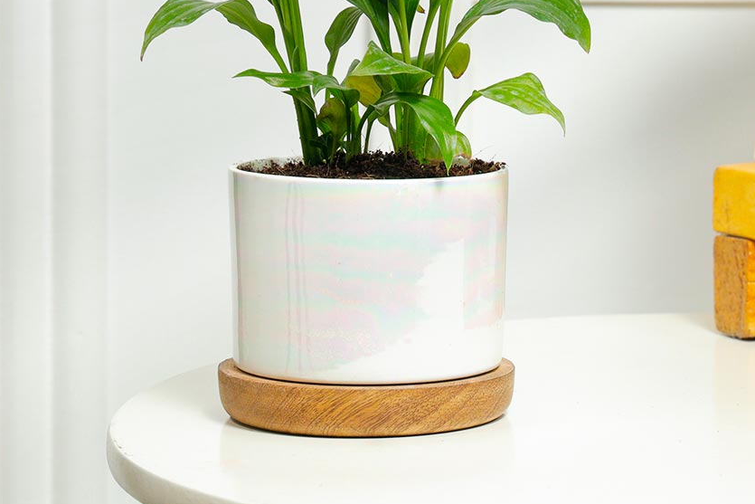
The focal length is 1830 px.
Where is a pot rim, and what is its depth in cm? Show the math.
Position in the image: (362, 182)
Endpoints: (229, 170), (504, 177)
Apparent size = √((504 - 229)² + (177 - 170)²) = 275 px
True size ≈ 11.5 cm
Distance = focal length · true size / apparent size = 1830 · 11.5 / 275 = 76.5 cm
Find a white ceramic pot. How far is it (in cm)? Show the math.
Position in the image: (368, 277)
Endpoints: (233, 274), (503, 279)
Apparent size = √((503 - 233)² + (279 - 274)²) = 270 px
True size ≈ 11.1 cm
Distance = focal length · true size / apparent size = 1830 · 11.1 / 270 = 75.2 cm
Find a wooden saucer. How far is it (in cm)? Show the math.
Position in the image: (364, 404)
Endpoints: (223, 404), (508, 404)
Apparent size = 508 - 223 = 285 px
True size ≈ 11.7 cm
Distance = focal length · true size / apparent size = 1830 · 11.7 / 285 = 75.1 cm
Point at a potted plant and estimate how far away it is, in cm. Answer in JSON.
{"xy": [346, 201], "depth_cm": 74.4}
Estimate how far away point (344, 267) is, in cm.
74.5
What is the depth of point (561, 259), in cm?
113.8
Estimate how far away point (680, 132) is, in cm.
114.2
